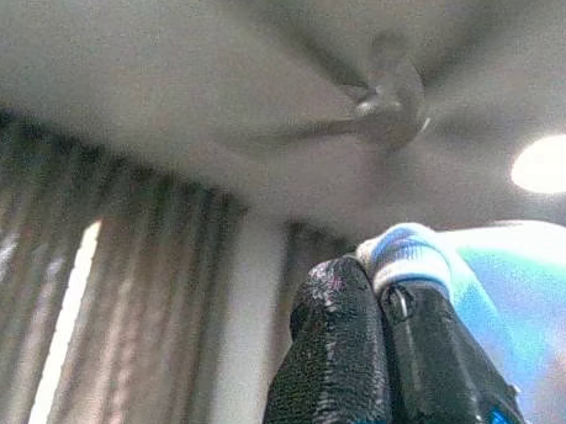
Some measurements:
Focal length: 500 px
estimated 3D distance, pixel (410, 302) to pixel (371, 261)	0.7 inches.
pixel (424, 279) distance from lens	3.2 inches.
pixel (417, 266) distance to camera	3.4 inches.
pixel (380, 296) distance to camera	3.2 inches.
viewer distance to pixel (371, 261)	3.6 inches.
camera-to-pixel (374, 254) distance	3.7 inches.
lens-to-pixel (326, 287) distance	3.2 inches.
camera range to pixel (410, 302)	3.0 inches.
